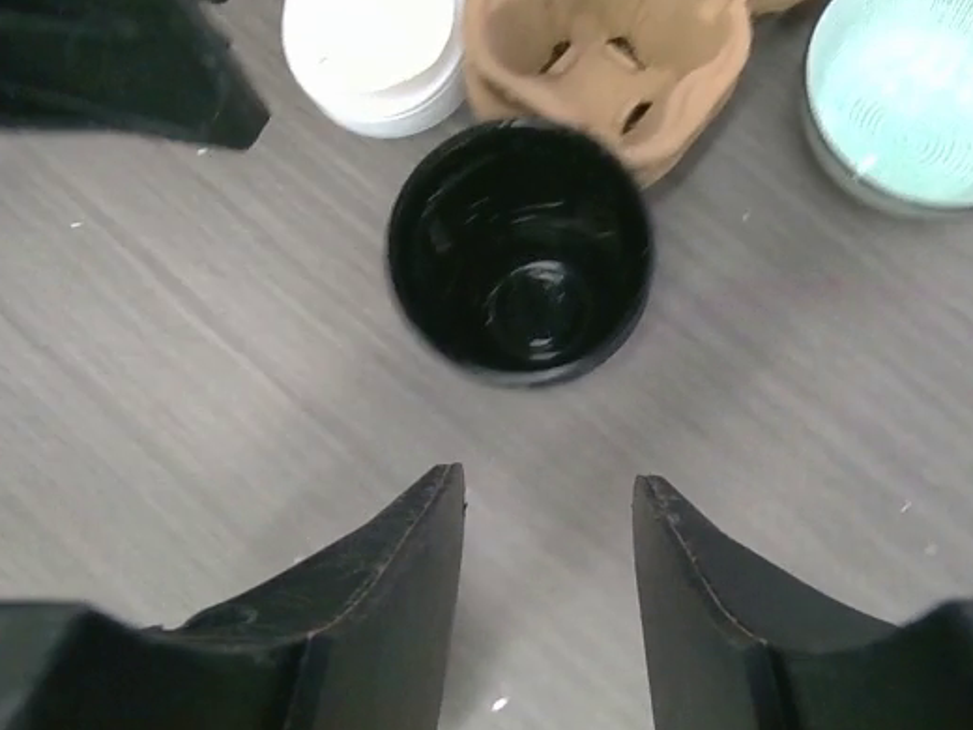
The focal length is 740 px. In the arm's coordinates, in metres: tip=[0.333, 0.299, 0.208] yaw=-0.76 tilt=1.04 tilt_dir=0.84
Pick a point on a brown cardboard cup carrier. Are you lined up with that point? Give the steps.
Brown cardboard cup carrier: pixel (612, 40)
Spot straight below the gripper: (571, 511)
Offset right in the picture ≈ 0.018 m
Offset up in the picture ≈ 0.212 m
Picture right, in the arm's axes = (cos(yaw), sin(yaw)) = (cos(-0.76), sin(-0.76)) = (0.725, -0.689)
Picture up, in the arm's axes = (-sin(yaw), cos(yaw)) = (0.689, 0.725)
Move = offset right × picture right + offset up × picture up = 0.018 × (0.725, -0.689) + 0.212 × (0.689, 0.725) = (0.159, 0.141) m
Goal = tip + move = (0.333, 0.299) + (0.159, 0.141) = (0.492, 0.440) m
Length of the move = √(0.159² + 0.141²) = 0.213 m
Lined up (within 0.02 m)? 0.213 ≥ 0.02, so no
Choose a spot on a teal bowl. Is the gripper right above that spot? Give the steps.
Teal bowl: pixel (943, 77)
Spot straight below the gripper: (571, 511)
Offset right in the picture ≈ 0.169 m
Offset up in the picture ≈ 0.197 m
Picture right, in the arm's axes = (cos(yaw), sin(yaw)) = (cos(-0.76), sin(-0.76)) = (0.725, -0.689)
Picture up, in the arm's axes = (-sin(yaw), cos(yaw)) = (0.689, 0.725)
Move = offset right × picture right + offset up × picture up = 0.169 × (0.725, -0.689) + 0.197 × (0.689, 0.725) = (0.258, 0.026) m
Goal = tip + move = (0.333, 0.299) + (0.258, 0.026) = (0.591, 0.325) m
Length of the move = √(0.258² + 0.026²) = 0.259 m
Lined up (within 0.02 m)? 0.259 ≥ 0.02, so no
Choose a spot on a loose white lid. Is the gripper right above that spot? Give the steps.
Loose white lid: pixel (371, 30)
Spot straight below the gripper: (571, 511)
Offset right in the picture ≈ -0.093 m
Offset up in the picture ≈ 0.218 m
Picture right, in the arm's axes = (cos(yaw), sin(yaw)) = (cos(-0.76), sin(-0.76)) = (0.725, -0.689)
Picture up, in the arm's axes = (-sin(yaw), cos(yaw)) = (0.689, 0.725)
Move = offset right × picture right + offset up × picture up = -0.093 × (0.725, -0.689) + 0.218 × (0.689, 0.725) = (0.083, 0.222) m
Goal = tip + move = (0.333, 0.299) + (0.083, 0.222) = (0.416, 0.521) m
Length of the move = √(0.083² + 0.222²) = 0.237 m
Lined up (within 0.02 m)? 0.237 ≥ 0.02, so no
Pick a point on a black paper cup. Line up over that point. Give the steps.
Black paper cup: pixel (519, 255)
Spot straight below the gripper: (571, 511)
Offset right in the picture ≈ -0.023 m
Offset up in the picture ≈ 0.111 m
Picture right, in the arm's axes = (cos(yaw), sin(yaw)) = (cos(-0.76), sin(-0.76)) = (0.725, -0.689)
Picture up, in the arm's axes = (-sin(yaw), cos(yaw)) = (0.689, 0.725)
Move = offset right × picture right + offset up × picture up = -0.023 × (0.725, -0.689) + 0.111 × (0.689, 0.725) = (0.060, 0.096) m
Goal = tip + move = (0.333, 0.299) + (0.060, 0.096) = (0.393, 0.395) m
Length of the move = √(0.060² + 0.096²) = 0.113 m
Lined up to begin with (within 0.02 m)? 0.113 ≥ 0.02, so no
